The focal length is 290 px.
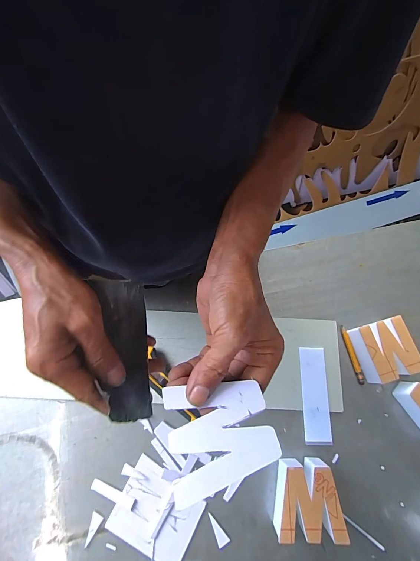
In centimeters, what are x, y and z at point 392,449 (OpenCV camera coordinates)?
(27.0, 24.9, 43.3)

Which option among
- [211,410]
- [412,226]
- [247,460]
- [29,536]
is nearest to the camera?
[247,460]

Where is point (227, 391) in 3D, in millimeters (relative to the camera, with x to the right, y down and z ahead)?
(15, 92, 243)

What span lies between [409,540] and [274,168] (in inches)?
20.53

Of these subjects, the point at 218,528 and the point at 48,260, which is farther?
the point at 218,528

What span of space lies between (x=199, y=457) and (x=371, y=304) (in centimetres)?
36.5

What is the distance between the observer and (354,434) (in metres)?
0.433

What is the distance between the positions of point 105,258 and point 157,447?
28.6cm

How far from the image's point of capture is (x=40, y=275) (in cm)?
23.7

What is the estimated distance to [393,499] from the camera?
41.3 cm

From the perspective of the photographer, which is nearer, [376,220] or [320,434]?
[320,434]

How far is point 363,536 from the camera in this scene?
39.6 centimetres

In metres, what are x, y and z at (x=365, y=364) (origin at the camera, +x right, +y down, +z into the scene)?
(0.241, 0.130, 0.454)

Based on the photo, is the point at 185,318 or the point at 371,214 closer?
the point at 185,318

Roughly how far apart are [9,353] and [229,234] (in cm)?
41.2

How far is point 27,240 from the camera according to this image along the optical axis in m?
0.252

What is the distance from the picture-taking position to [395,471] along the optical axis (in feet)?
1.393

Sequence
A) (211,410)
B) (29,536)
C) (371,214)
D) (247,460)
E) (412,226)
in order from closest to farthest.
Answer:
1. (247,460)
2. (211,410)
3. (29,536)
4. (412,226)
5. (371,214)

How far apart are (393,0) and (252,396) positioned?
30.1 cm

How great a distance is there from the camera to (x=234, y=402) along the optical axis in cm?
23.8

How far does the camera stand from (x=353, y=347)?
465mm

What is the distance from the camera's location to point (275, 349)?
256 millimetres

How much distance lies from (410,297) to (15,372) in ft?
2.147
